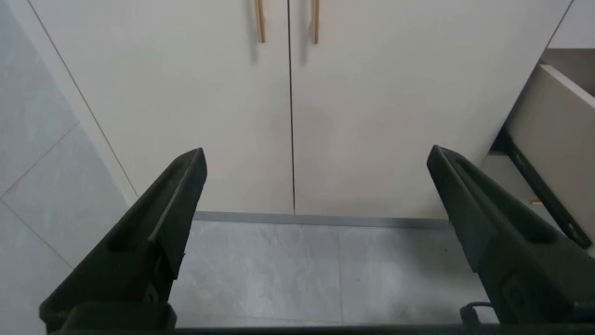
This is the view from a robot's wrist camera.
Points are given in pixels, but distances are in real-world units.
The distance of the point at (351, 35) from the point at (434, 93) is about 7.6 inches.
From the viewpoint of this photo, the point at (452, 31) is 18.8 inches away.
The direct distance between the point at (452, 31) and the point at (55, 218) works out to 31.7 inches.
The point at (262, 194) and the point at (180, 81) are 13.3 inches apart.
